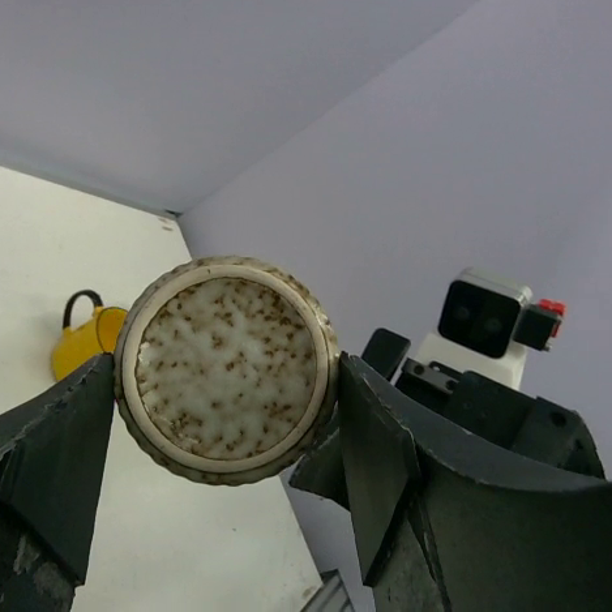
Which object lies further away from the lens, the beige speckled cup or the yellow mug?
The yellow mug.
Measure the width of the beige speckled cup from the image. Report lengths in centimeters.
6.2 cm.
From the beige speckled cup at column 225, row 356, how far is the yellow mug at column 94, row 338 (centimeters)?
43.6 cm.
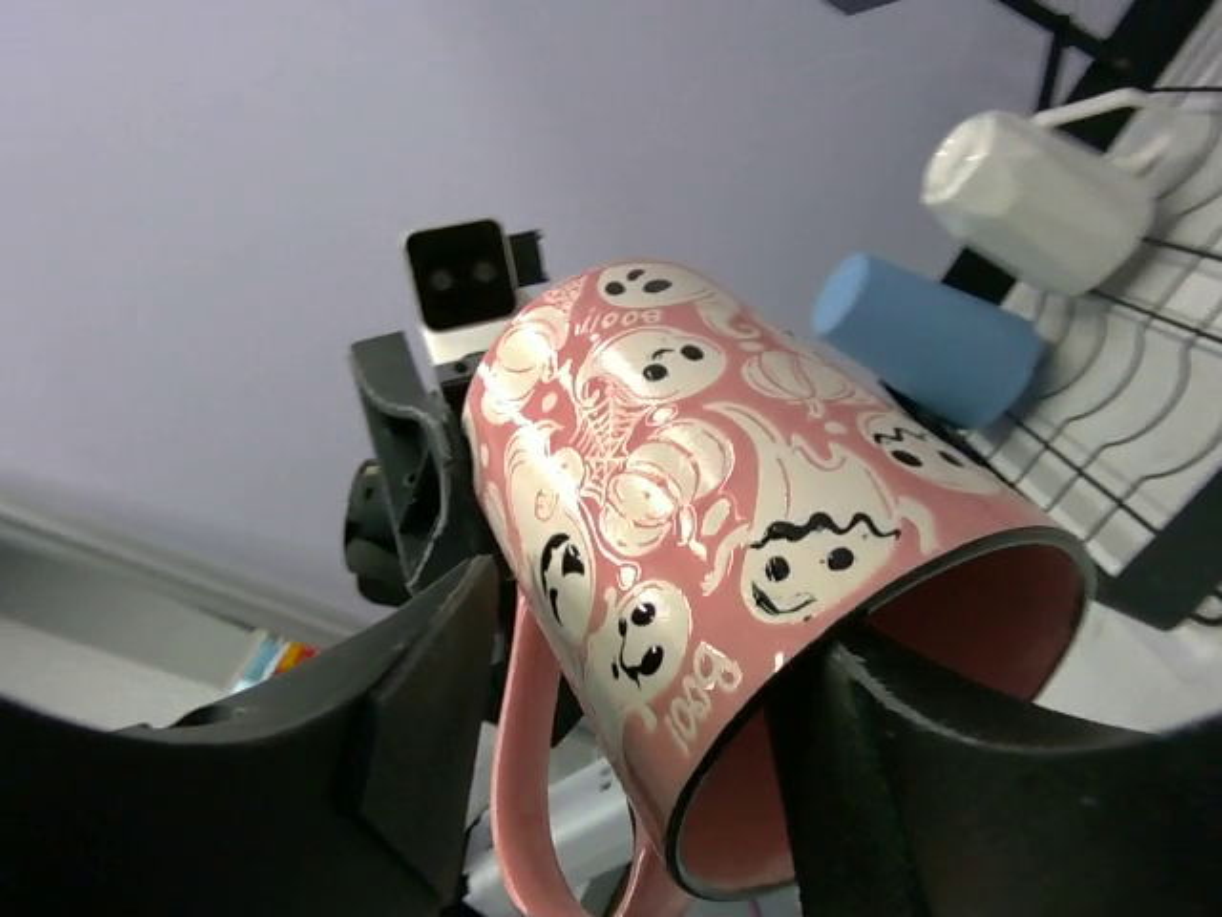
Which object lies further away from the lens, the pink ghost-patterned mug or the white cup?
The white cup.
Measure the width of the white cup from the image. Report lengths in centimeters.
11.6 cm.
From the white cup at column 1054, row 211, how far is the pink ghost-patterned mug at column 701, row 495 (centimeters)?
42.0 cm.
